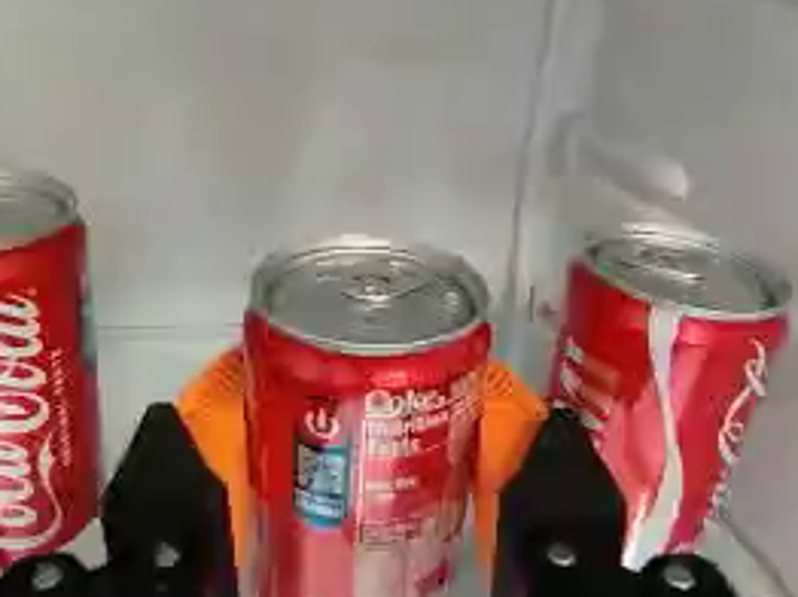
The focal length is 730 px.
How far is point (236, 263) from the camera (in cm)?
35.7
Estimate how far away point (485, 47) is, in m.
0.338
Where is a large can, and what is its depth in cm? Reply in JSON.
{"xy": [397, 394], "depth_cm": 13.9}
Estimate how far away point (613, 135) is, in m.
0.314
